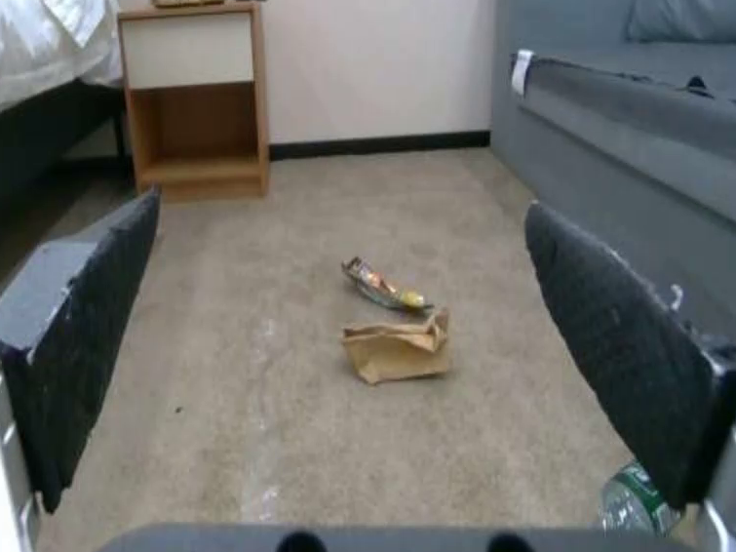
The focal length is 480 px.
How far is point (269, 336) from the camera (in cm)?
90.8
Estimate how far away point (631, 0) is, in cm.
148.3
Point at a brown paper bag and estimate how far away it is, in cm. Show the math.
Pixel: (385, 352)
Endpoints: (349, 358), (447, 340)
Size in pixels = sqrt((447 - 349)^2 + (358 - 340)^2) = 100 px
Actual size: about 16.3 cm
Depth = focal length * actual size / size in pixels = 480 * 16.3 / 100 = 78.2 cm
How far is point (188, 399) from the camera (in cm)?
77.7
